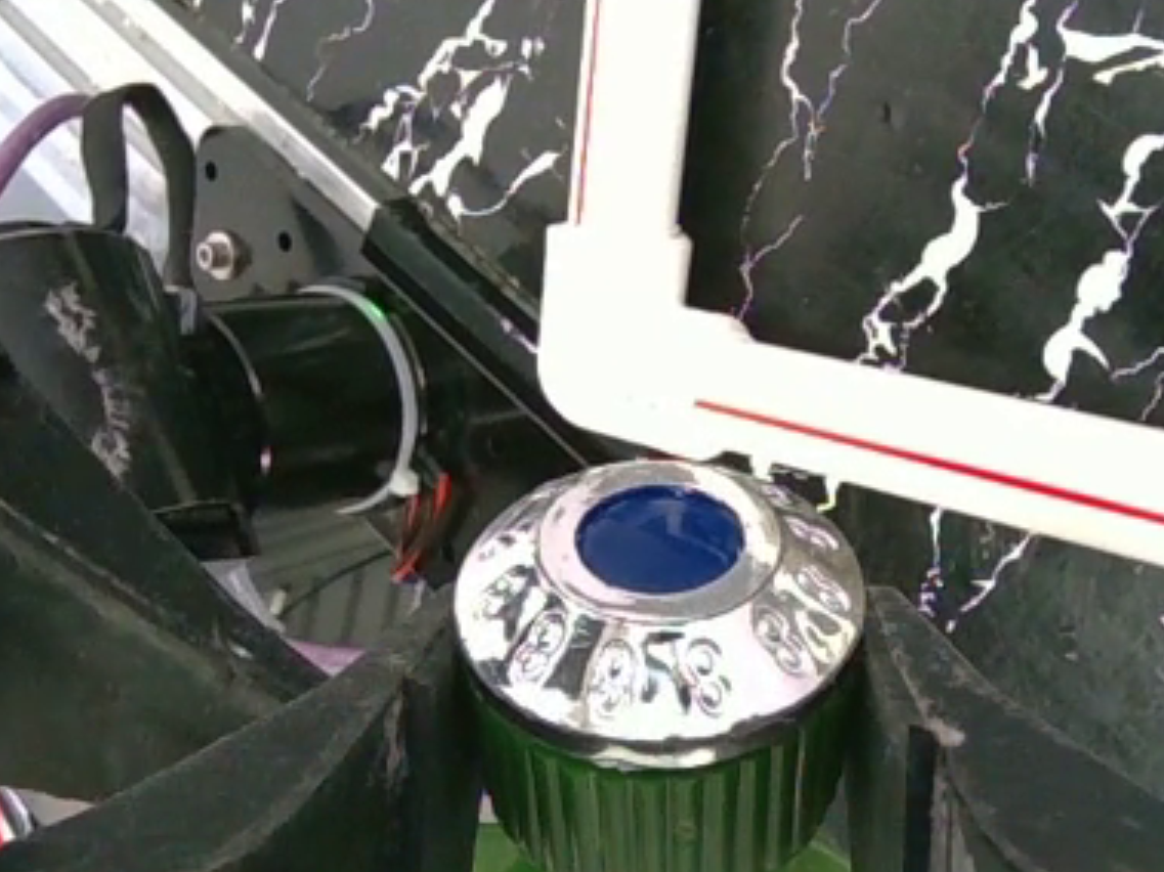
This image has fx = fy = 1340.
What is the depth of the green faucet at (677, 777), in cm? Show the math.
True size ≈ 3.3 cm
Edge pixels: (484, 779), (840, 777)
Size in the image = √((840 − 484)² + (779 − 777)²) = 356 px
Depth = focal length × true size / size in the image = 1340 × 3.3 / 356 = 12.4 cm
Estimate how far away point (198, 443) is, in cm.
29.0
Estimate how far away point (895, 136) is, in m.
0.29
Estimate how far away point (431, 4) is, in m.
0.35
